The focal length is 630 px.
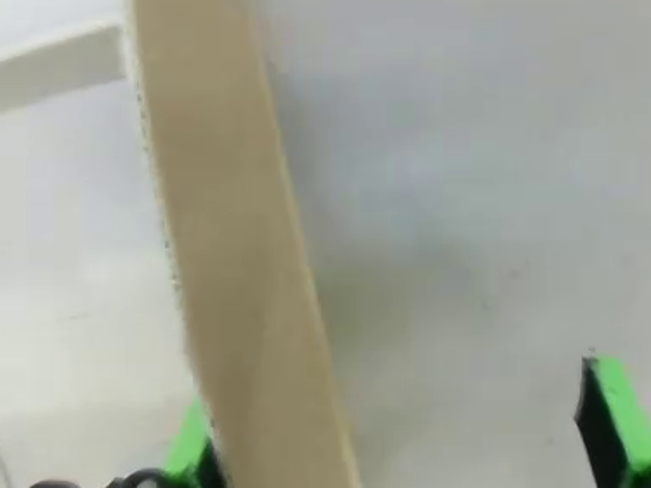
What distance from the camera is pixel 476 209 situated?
0.35m

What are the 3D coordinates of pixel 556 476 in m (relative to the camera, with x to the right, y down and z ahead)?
(0.144, 0.152, 0.367)

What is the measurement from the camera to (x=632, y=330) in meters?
0.36

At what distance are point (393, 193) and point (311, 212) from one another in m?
0.05

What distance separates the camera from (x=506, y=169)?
0.34m

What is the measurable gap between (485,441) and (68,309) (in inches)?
10.10

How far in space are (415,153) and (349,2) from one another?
92 mm

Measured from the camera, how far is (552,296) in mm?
354

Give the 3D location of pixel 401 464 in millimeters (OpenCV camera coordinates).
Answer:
(44, 133, 361)

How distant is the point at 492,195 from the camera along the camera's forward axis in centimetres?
34.7

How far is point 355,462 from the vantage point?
360 mm

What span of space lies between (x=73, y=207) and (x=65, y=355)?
0.09m

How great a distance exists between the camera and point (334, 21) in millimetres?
332

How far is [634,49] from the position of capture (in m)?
0.34

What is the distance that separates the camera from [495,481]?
0.36 meters

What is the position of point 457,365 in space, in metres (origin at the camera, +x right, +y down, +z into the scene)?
(0.075, 0.071, 0.356)

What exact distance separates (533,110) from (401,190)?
91 mm

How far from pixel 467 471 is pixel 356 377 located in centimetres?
9.4
